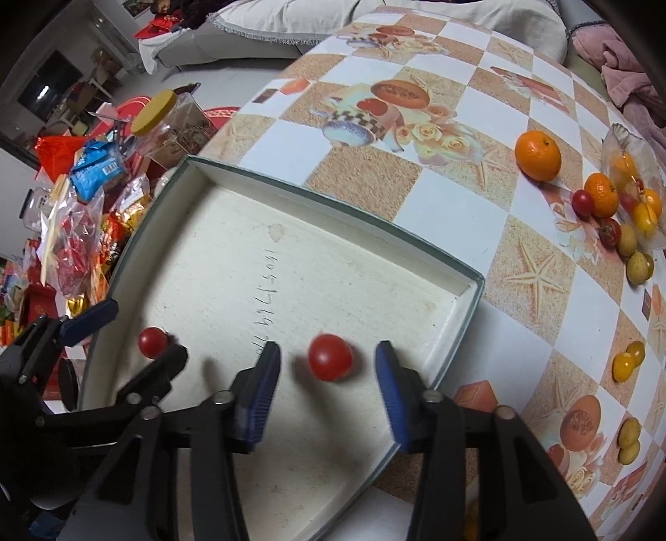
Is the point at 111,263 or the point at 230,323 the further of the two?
the point at 111,263

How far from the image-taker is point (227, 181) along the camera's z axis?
0.16 m

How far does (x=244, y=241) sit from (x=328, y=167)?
3.03 inches

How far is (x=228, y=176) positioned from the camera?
154 mm

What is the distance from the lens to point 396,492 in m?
0.11

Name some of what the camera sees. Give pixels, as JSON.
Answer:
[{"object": "clear dish", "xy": [624, 142]}, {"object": "smaller mandarin", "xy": [600, 194]}, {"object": "large orange", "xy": [538, 155]}]

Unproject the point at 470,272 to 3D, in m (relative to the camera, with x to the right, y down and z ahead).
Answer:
(0.063, -0.005, 0.100)

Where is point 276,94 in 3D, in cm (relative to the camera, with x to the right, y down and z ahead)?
(-5.0, -19.0, 20.1)

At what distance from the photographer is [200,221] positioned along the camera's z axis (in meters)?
0.17

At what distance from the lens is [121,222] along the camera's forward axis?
1.184ft

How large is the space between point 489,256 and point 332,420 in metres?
0.13

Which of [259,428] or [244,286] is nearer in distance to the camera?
[259,428]

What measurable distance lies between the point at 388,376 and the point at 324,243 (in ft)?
0.28

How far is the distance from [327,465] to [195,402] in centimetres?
9.4

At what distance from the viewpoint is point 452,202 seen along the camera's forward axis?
143 millimetres

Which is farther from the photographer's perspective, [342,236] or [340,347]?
[342,236]

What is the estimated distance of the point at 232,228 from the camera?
0.17m

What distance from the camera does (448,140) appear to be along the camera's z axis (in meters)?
0.15
